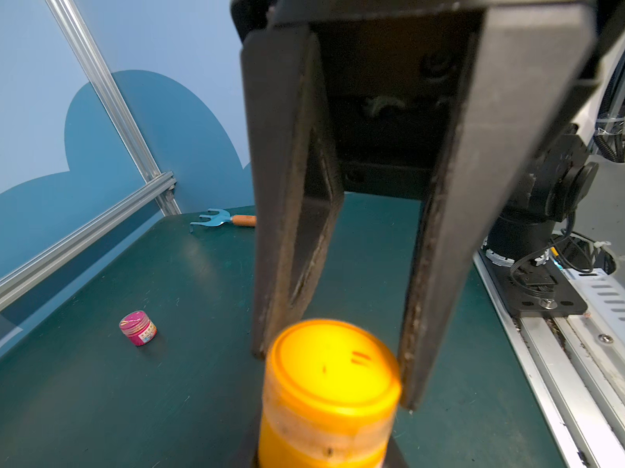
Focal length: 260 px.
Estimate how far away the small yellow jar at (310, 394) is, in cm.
6.2
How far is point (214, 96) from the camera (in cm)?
55.3
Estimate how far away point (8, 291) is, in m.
0.395
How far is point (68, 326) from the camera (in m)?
0.421
